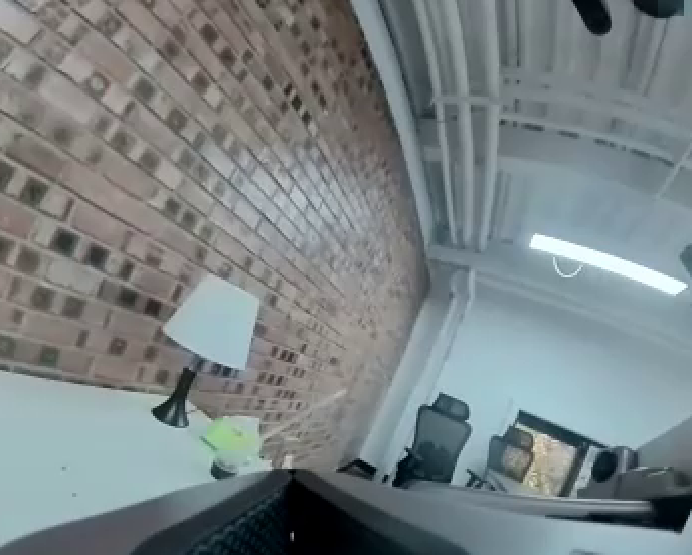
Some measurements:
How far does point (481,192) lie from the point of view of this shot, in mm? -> 2340 millimetres.
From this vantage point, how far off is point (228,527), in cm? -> 5.8 centimetres.
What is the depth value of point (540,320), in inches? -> 124.3 inches.
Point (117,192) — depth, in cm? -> 51.4 centimetres.
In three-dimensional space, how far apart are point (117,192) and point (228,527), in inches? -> 26.7 inches.
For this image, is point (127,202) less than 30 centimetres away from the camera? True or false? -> False.
